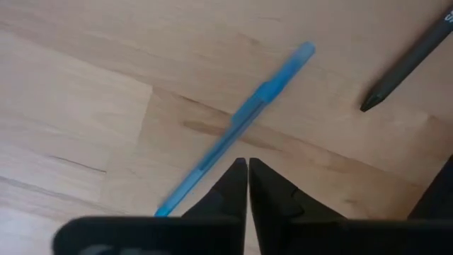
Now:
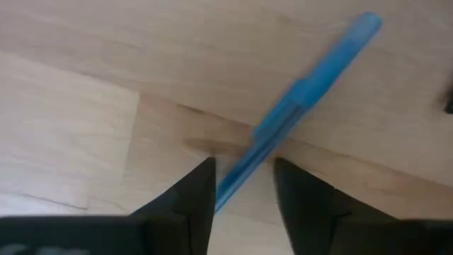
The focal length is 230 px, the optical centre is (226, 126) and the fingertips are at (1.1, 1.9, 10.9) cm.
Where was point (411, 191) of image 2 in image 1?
[345, 168]
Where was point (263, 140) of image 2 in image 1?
[237, 124]
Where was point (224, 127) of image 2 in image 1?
[211, 114]
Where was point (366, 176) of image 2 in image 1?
[312, 155]
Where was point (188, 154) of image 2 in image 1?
[185, 132]
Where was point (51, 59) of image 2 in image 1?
[89, 58]
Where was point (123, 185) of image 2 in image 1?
[136, 155]
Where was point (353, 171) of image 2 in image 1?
[302, 150]
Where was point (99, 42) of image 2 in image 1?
[125, 49]
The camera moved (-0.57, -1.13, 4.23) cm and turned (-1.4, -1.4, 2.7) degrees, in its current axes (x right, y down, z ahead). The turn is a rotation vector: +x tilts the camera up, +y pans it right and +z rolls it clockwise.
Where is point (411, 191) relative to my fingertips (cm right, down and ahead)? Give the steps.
In image 1: (345, 168)
Lens distortion: small
With the camera's turn undone = (345, 168) rotated by (1.4, 1.4, -2.7) degrees = (353, 157)
Disparity in x = 353 - 411 = -58 px
Pixels from centre = 353 - 226 = 127 px
Depth = (focal length * move right - pixels from centre * move ahead) / disparity = (230 * (-0.57) - 127 * 4.23) / (-58) = (-131.1 - 537.21) / (-58) = -668.31 / (-58) = 11.5 cm
Right of the camera ≈ 9.4 cm
Down from the camera ≈ 3.3 cm
From the fingertips = (right, down, depth) - fingertips = (9.4, 3.3, 11.5) - (1.1, 1.9, 10.9) = (8.3, 1.4, 0.6) cm
Between the fingers? no
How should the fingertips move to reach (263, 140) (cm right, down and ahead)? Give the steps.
In image 1: (237, 124)
Lens distortion: small
With the camera's turn undone = (237, 124) rotated by (1.4, 1.4, -2.7) degrees = (242, 118)
Disparity in y = 118 - 140 = -22 px
Pixels from centre = 118 - 126 = -8 px
Depth = (focal length * move down - pixels from centre * move ahead) / disparity = (230 * (-1.13) - (-8) * 4.23) / (-22) = (-259.9 - (-33.84)) / (-22) = -226.06 / (-22) = 10.3 cm
Right of the camera = (x - centre x) * depth / focal length = (263 - 226) * 10.3 / 230 = 1.7 cm
Down from the camera = (y - centre y) * depth / focal length = (140 - 126) * 10.3 / 230 = 0.6 cm
From the fingertips = (right, down, depth) - fingertips = (1.7, 0.6, 10.3) - (1.1, 1.9, 10.9) = (0.6, -1.3, -0.6) cm
Between the fingers? maybe
